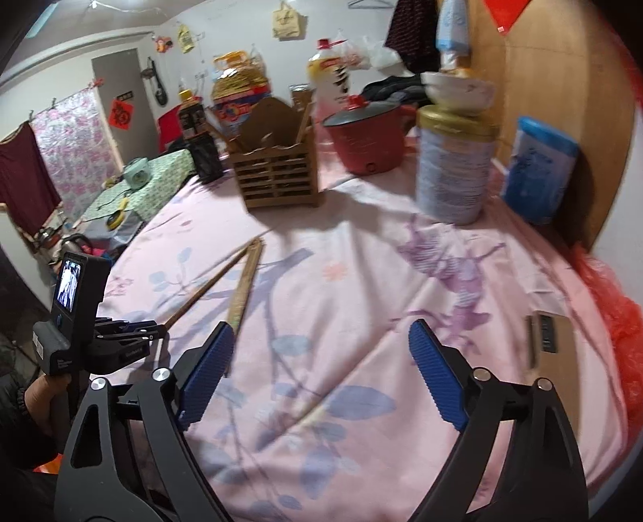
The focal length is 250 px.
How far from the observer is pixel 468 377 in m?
0.070

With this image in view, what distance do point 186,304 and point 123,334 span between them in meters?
0.116

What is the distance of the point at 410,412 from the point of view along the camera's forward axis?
183 millimetres

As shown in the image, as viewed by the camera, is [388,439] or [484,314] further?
[484,314]

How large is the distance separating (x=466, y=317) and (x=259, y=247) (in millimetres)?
305

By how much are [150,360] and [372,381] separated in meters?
0.270

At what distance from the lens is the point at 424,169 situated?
354mm

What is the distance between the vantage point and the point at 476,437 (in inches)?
1.76

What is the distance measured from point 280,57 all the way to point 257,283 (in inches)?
102.72

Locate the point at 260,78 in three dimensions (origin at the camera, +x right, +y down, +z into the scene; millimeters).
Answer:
(-163, -467, 512)

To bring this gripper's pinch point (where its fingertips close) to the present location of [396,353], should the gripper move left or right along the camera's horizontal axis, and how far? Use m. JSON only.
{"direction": "right", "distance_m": 0.074}

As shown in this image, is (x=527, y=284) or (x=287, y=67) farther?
(x=287, y=67)

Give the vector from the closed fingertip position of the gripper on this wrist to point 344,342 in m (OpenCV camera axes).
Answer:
(0.021, 0.052, 0.116)

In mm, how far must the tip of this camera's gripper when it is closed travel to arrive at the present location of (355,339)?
132

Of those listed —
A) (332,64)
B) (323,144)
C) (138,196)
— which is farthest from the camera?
(138,196)

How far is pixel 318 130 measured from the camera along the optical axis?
0.599 m

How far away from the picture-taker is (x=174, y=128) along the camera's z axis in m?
2.201

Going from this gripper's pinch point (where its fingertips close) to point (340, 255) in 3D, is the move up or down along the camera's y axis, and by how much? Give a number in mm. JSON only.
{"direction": "up", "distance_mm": 38}

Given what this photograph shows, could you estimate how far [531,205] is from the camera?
1.033 feet

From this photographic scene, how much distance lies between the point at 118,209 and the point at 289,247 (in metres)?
1.583

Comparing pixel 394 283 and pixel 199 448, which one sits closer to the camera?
pixel 199 448

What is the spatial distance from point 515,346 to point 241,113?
0.716 metres

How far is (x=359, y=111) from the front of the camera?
417 mm

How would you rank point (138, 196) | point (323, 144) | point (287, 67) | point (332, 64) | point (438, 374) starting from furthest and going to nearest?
1. point (287, 67)
2. point (138, 196)
3. point (323, 144)
4. point (332, 64)
5. point (438, 374)

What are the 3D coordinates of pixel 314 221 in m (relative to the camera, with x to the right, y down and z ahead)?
(-0.014, -0.060, 0.408)

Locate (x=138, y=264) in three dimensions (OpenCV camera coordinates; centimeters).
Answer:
(-35.6, 1.5, 38.4)

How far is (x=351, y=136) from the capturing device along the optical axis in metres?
0.426
